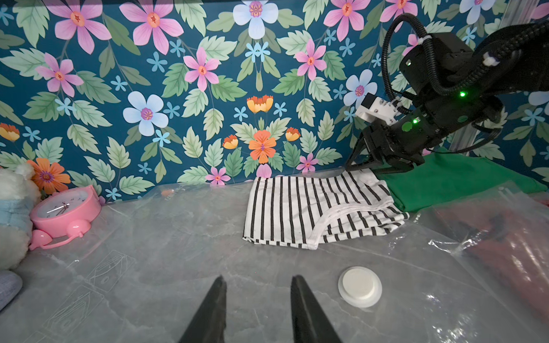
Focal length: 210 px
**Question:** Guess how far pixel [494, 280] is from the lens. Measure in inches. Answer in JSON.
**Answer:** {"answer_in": 12.2}

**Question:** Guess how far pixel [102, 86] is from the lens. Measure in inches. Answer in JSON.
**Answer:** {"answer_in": 14.9}

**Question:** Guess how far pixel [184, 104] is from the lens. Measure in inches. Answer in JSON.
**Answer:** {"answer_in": 17.0}

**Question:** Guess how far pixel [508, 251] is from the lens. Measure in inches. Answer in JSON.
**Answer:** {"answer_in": 13.7}

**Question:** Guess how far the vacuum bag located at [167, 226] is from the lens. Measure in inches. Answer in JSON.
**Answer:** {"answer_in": 15.7}

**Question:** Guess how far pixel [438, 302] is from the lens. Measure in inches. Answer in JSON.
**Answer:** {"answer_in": 11.3}

